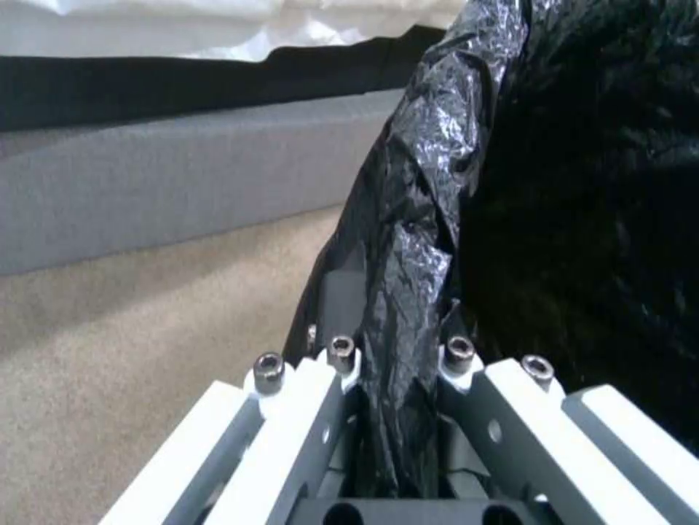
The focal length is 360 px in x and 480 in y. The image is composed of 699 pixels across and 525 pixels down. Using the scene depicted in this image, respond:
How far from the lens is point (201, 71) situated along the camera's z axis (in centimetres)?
38.7

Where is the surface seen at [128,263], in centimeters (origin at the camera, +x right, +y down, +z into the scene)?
(-31.5, 0.0, 49.5)

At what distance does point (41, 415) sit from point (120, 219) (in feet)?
0.582

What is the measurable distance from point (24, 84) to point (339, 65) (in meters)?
0.370

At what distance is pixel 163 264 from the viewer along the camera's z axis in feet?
1.690

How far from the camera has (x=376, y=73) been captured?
0.617m

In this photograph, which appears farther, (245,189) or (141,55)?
(245,189)

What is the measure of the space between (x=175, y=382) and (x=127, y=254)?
0.169m

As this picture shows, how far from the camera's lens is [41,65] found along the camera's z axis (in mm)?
292

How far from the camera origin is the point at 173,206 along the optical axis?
464 mm

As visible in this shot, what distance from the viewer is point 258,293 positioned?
555mm

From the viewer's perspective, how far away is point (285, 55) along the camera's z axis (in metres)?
0.449

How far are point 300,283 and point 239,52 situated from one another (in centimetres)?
30.0

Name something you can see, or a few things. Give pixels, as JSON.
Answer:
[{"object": "crinkled black bag", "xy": [408, 240]}]

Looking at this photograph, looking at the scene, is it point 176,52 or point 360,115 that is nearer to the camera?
point 176,52

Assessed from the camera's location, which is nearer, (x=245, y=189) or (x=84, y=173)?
(x=84, y=173)

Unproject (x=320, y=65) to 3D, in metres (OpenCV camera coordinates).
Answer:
(-0.044, -0.213, 0.506)

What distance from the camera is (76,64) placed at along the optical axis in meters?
0.309
